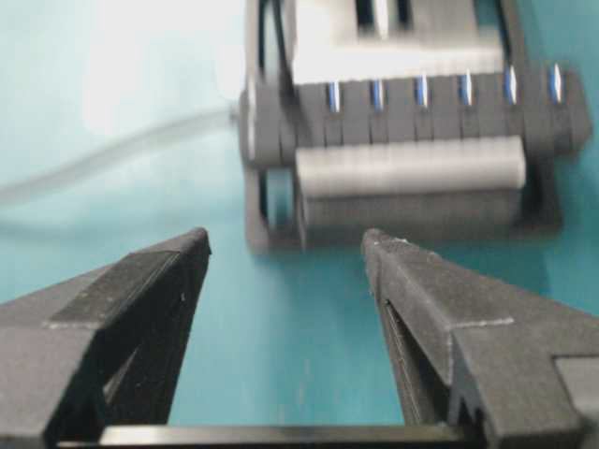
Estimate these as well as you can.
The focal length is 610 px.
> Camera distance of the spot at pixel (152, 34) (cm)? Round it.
35
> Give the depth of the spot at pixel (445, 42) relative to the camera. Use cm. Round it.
29
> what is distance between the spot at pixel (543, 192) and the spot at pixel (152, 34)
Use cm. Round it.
23
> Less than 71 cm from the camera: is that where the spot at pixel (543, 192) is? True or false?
true
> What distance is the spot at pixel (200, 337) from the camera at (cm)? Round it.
29
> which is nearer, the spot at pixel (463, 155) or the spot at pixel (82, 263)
spot at pixel (463, 155)
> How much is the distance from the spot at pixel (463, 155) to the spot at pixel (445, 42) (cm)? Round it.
6
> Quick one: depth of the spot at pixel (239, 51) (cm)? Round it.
35
